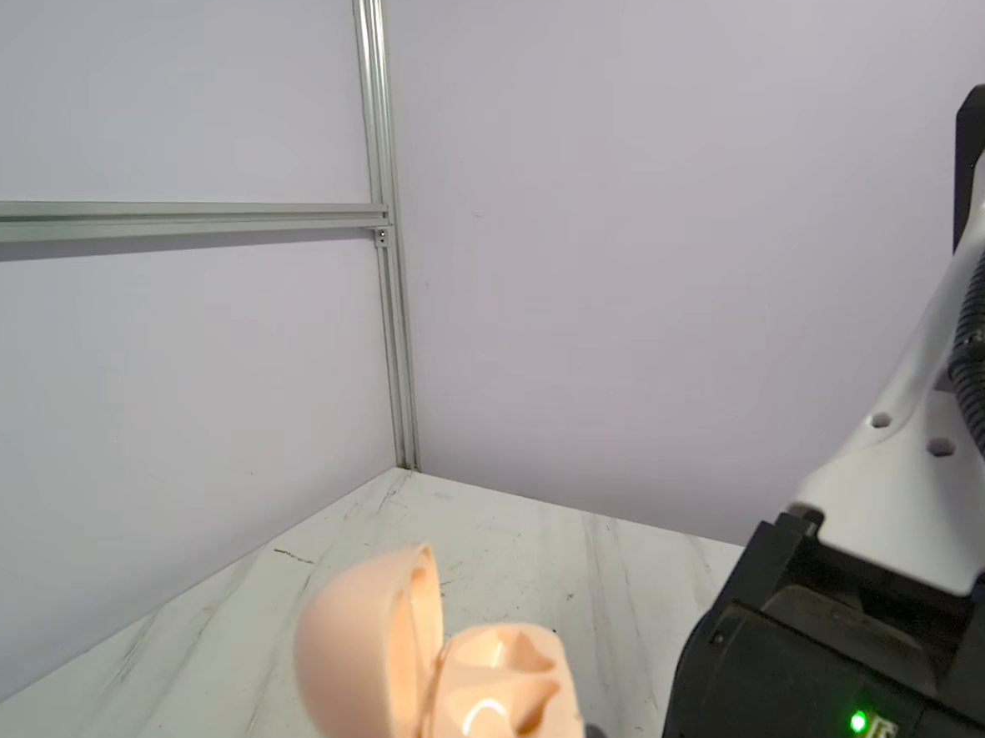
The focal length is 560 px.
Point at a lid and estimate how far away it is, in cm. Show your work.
Location: (366, 652)
Edge pixels: (296, 634), (435, 661)
Size in the image = √((435 - 296)² + (661 - 634)²) = 142 px
Real size ≈ 1.9 cm
Depth = focal length · real size / size in the image = 560 · 1.9 / 142 = 7.5 cm
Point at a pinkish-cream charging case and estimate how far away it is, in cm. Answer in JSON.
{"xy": [466, 715], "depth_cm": 7.1}
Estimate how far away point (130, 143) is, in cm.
55.5
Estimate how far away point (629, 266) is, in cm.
75.9
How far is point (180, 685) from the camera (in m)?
0.525
